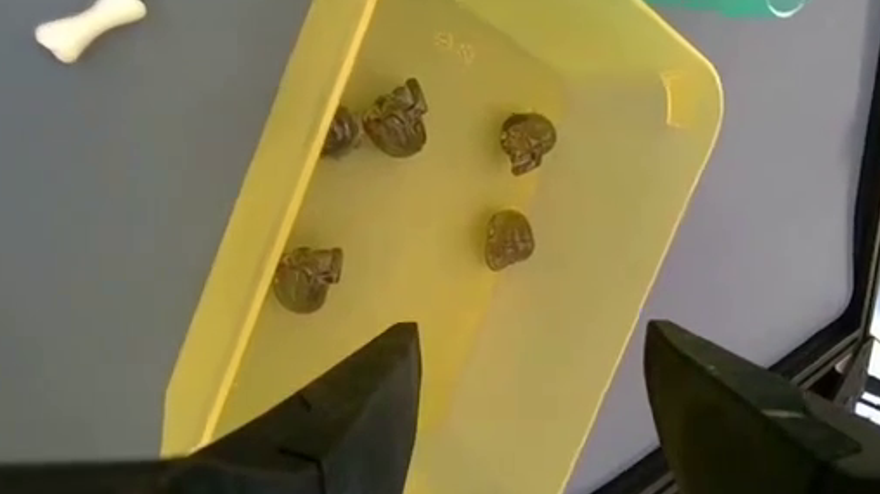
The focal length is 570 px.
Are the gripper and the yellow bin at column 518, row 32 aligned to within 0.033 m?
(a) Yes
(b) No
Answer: (b) No
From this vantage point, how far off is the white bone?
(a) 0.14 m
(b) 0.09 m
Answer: (a) 0.14 m
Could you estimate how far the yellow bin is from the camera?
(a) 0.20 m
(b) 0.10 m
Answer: (a) 0.20 m
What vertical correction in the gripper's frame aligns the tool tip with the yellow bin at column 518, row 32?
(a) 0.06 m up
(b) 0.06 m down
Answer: (a) 0.06 m up
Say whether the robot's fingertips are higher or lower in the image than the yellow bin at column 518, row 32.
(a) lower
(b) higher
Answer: (a) lower
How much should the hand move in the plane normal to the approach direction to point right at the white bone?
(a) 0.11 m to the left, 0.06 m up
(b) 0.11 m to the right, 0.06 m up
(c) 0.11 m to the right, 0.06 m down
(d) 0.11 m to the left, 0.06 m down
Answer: (a) 0.11 m to the left, 0.06 m up
